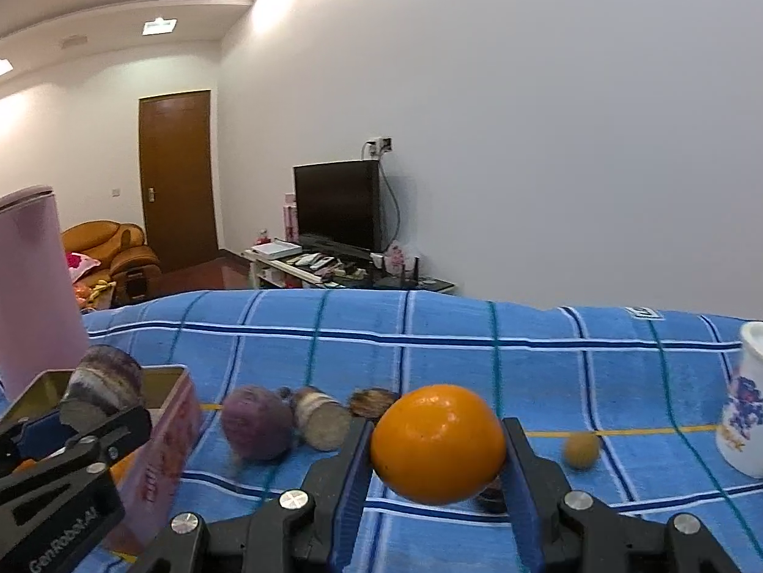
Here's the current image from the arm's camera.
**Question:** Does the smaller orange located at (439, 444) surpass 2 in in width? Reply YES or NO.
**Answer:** NO

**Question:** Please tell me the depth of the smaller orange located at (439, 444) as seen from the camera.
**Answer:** 9.4 cm

